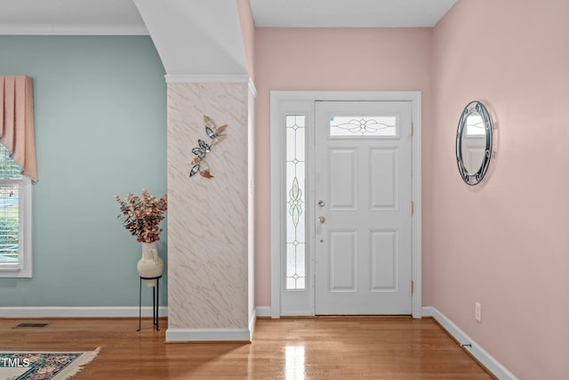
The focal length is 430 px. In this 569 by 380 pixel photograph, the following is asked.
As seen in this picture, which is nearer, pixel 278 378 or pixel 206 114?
pixel 278 378

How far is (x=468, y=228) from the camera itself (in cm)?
333

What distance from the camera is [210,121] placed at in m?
3.51

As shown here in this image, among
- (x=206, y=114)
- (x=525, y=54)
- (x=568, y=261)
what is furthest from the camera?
(x=206, y=114)

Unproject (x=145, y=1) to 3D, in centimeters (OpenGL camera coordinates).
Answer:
(-93, 125, -289)

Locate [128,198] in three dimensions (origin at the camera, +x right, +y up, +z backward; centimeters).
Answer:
(-138, -7, -383)

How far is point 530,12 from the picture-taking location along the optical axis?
2.50 metres

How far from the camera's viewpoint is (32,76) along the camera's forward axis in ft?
13.7

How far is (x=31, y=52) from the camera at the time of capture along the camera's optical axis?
13.7 feet

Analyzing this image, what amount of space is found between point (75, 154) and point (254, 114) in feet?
5.86

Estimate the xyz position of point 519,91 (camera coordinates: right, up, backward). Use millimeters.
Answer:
(1416, 594, -2613)

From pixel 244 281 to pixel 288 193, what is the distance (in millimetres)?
1031

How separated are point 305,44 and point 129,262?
2707mm

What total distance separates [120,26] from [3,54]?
119 cm

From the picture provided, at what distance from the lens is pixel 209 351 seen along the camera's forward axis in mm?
3355

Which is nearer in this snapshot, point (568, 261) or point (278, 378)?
point (568, 261)

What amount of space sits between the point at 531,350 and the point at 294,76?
2.93m

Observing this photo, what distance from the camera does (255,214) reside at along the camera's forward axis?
4.16 m

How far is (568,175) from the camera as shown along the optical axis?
216cm

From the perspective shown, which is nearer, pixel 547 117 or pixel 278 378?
pixel 547 117

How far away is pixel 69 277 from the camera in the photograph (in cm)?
421

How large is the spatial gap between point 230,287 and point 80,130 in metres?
2.16

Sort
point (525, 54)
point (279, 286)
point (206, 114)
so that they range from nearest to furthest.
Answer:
point (525, 54)
point (206, 114)
point (279, 286)
